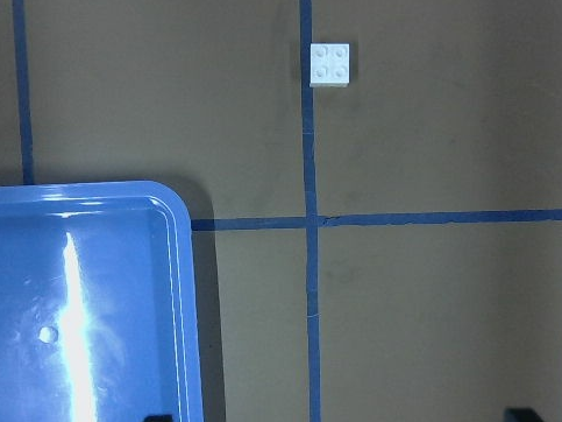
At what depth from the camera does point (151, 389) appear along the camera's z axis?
48.7 centimetres

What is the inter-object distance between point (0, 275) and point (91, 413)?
0.147 metres

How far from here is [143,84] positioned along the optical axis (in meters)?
0.472

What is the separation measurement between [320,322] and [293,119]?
181 millimetres

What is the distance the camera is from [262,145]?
47.4cm

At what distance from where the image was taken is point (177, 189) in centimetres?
47.7

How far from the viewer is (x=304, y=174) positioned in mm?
475

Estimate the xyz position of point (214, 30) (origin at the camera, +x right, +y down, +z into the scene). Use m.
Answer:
(-0.056, -0.153, 0.468)

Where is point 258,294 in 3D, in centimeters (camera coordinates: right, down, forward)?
(-2.0, 7.4, 48.2)

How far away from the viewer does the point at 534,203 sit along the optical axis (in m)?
0.472

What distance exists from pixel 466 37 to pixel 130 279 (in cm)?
35.8

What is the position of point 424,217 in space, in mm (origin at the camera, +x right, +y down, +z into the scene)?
(126, 6, 475)

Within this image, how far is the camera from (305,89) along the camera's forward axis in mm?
470

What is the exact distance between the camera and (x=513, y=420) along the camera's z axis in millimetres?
136

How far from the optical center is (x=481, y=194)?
1.551 ft

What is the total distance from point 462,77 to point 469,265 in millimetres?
164

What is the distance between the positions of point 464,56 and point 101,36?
0.311 meters

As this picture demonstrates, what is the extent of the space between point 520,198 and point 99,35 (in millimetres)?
391
